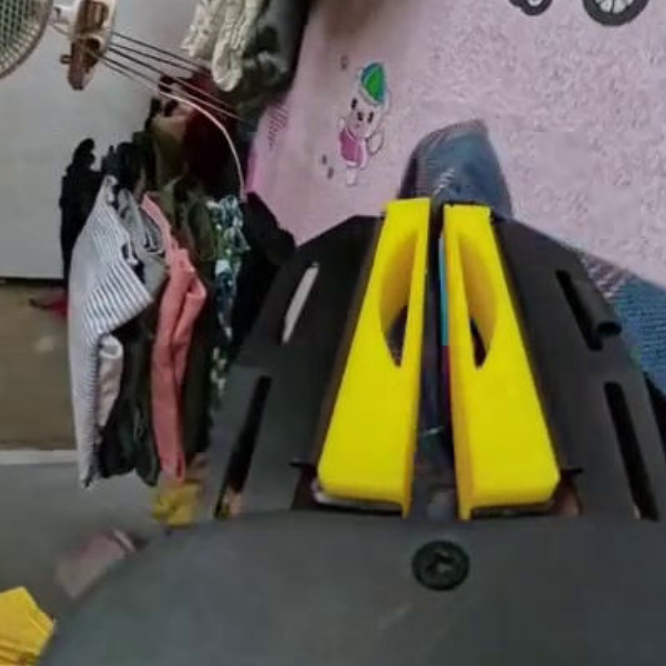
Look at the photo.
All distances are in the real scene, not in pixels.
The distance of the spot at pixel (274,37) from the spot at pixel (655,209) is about 71.0 centimeters.
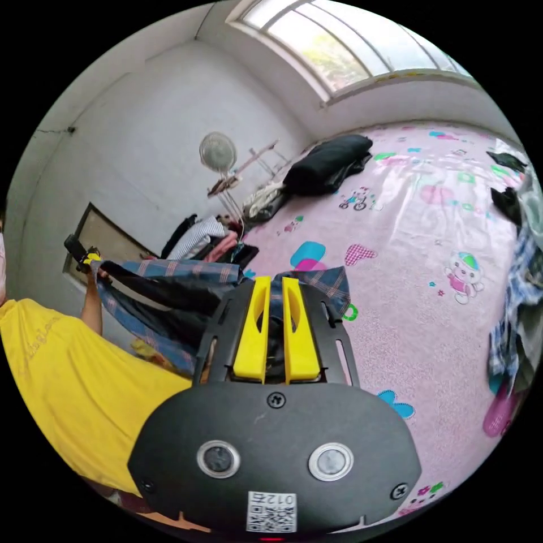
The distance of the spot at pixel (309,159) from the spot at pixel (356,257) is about 69.7 centimeters.
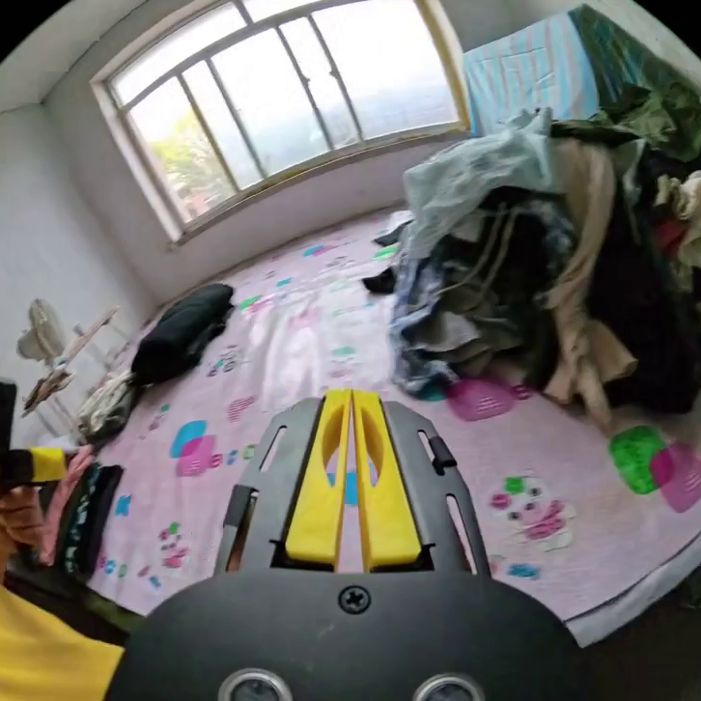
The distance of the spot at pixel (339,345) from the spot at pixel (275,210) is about 159.1 centimeters.
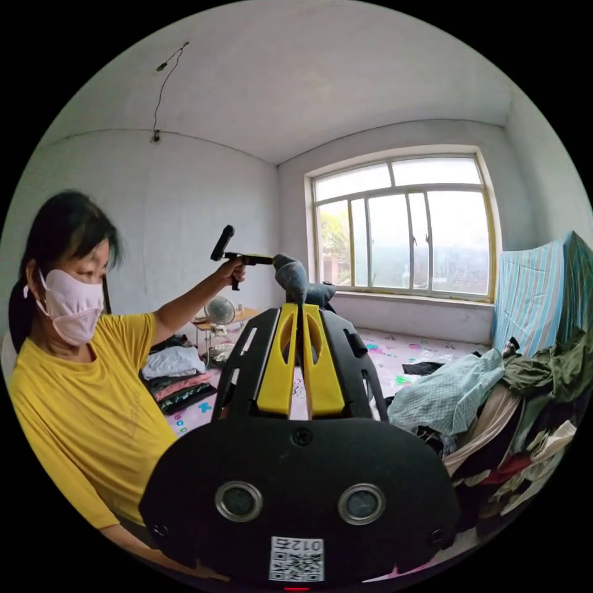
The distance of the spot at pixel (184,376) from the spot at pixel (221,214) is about 192.6 centimeters.
